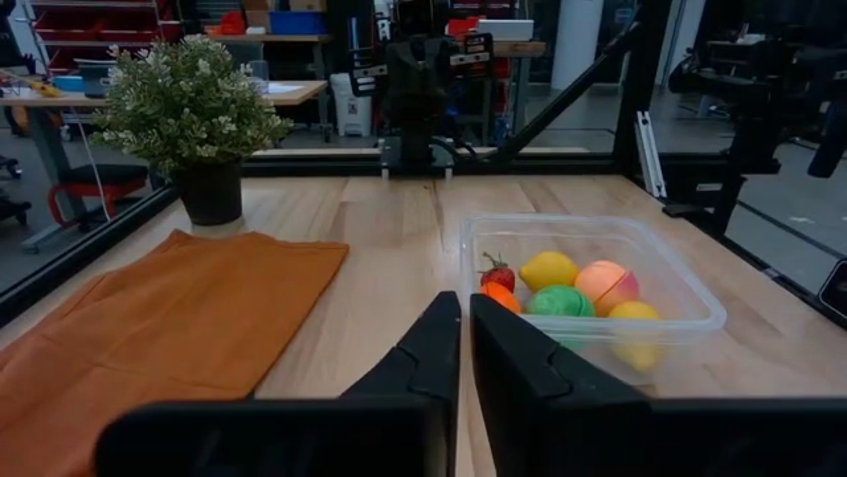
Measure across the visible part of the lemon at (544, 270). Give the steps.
Real size ≈ 5.0 cm
Edge pixels: (520, 275), (576, 265)
Apparent size = √((576 - 520)² + (275 - 265)²) = 57 px
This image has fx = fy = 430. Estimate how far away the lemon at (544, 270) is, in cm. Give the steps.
Depth = focal length × real size / apparent size = 430 × 5.0 / 57 = 37.7 cm
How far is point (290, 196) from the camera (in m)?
0.65
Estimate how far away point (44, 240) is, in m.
2.42
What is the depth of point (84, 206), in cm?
261.4
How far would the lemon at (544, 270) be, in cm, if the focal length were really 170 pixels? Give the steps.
Depth = focal length × real size / apparent size = 170 × 5.0 / 57 = 14.9 cm
